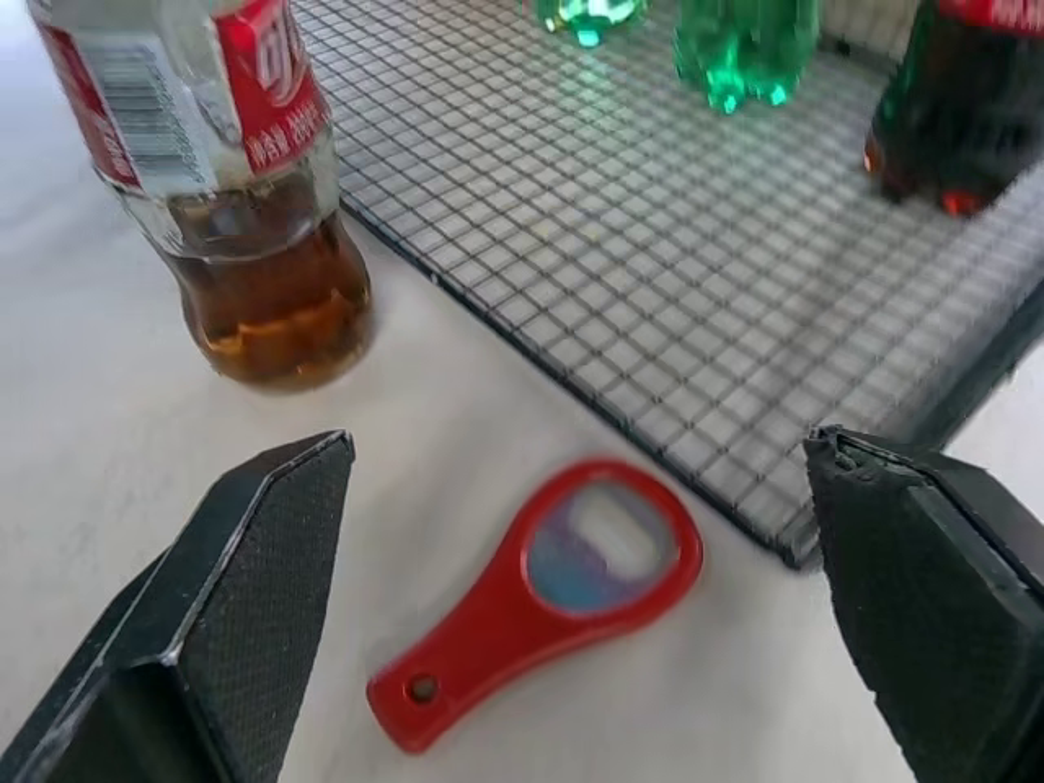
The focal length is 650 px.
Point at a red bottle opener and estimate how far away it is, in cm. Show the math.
Pixel: (566, 583)
Opposite edges: (370, 703), (677, 499)
Apparent span = sqrt((677 - 370)^2 + (703 - 499)^2) = 369 px
Real span: about 9.2 cm
Depth = focal length * real span / apparent span = 650 * 9.2 / 369 = 16.2 cm
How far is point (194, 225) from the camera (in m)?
0.158
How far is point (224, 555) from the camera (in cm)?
6.5
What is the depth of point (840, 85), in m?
0.313
